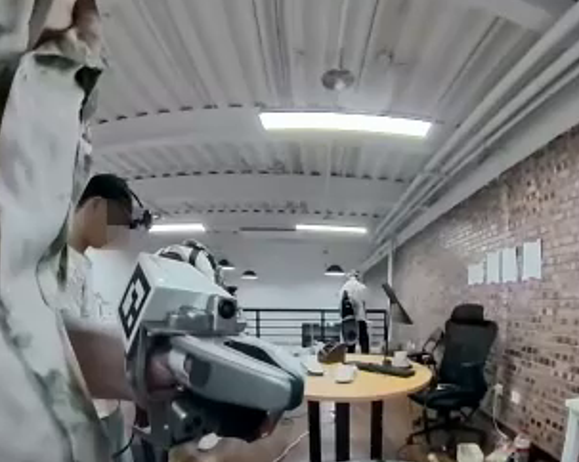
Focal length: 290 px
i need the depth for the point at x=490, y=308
6.5 feet

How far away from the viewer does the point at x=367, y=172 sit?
12.8 feet

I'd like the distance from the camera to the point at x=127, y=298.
0.8 feet

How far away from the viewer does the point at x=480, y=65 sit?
5.8 feet

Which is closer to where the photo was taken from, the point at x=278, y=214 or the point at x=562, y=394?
The point at x=562, y=394

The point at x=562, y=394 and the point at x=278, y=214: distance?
15.5 feet

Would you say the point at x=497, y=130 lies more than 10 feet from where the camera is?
No

